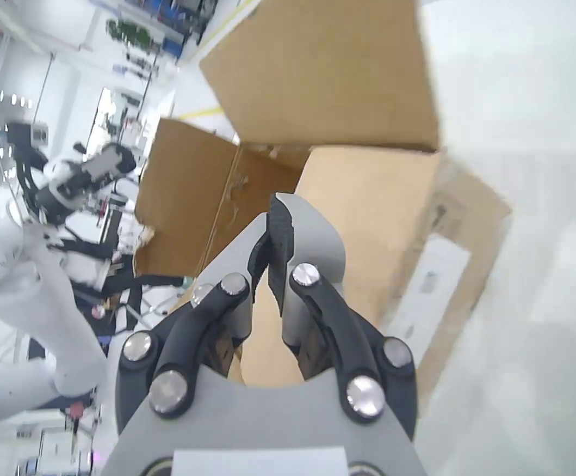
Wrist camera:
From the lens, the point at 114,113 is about 526.2 cm away.
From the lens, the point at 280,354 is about 21.4 cm away.
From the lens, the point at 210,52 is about 27.2 cm away.
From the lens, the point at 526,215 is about 23.5 cm away.
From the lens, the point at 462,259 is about 20.9 cm away.
